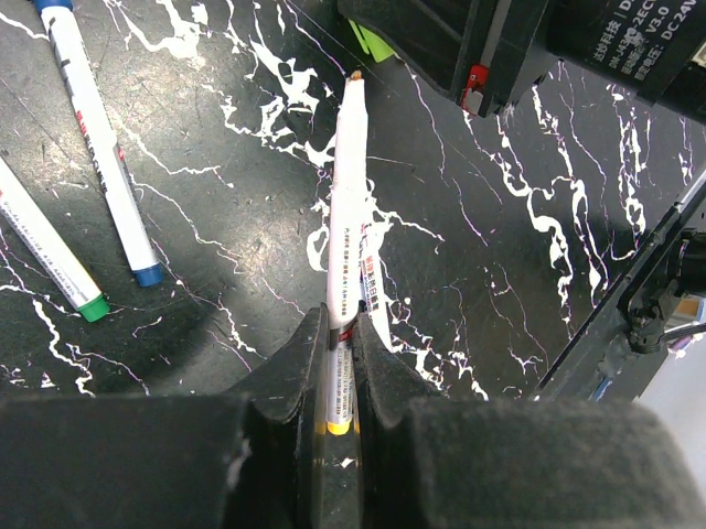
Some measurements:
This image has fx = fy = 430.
* **distance camera to the surface at [318, 63]:** 204 mm.
* **farther object (the surface at [107, 63] | the surface at [303, 230]):** The surface at [303, 230].
* **depth to the surface at [25, 342]:** 159 mm.
* **Euclidean the surface at [107, 63]–the surface at [649, 366]:** 503 mm.
* **farther from camera (the surface at [649, 366] vs the surface at [487, 45]):** The surface at [649, 366].
* **lens-to-surface at [377, 103] distance:** 224 mm.
* **true distance the surface at [487, 45] to the surface at [377, 103]:** 86 mm.
